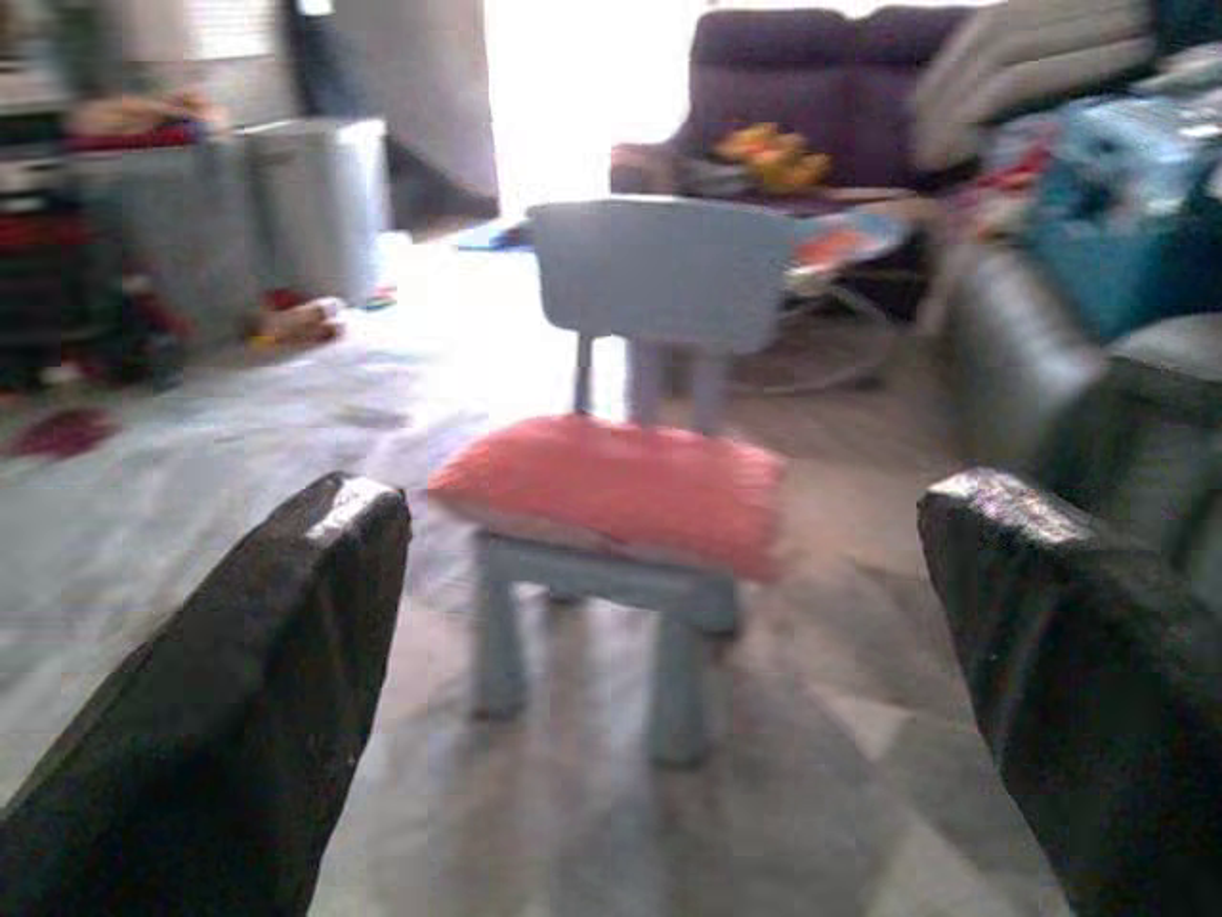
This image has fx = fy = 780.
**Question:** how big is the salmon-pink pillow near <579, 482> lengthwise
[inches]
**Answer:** 15.6 in

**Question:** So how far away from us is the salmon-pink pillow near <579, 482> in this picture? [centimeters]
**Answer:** 93.1 cm

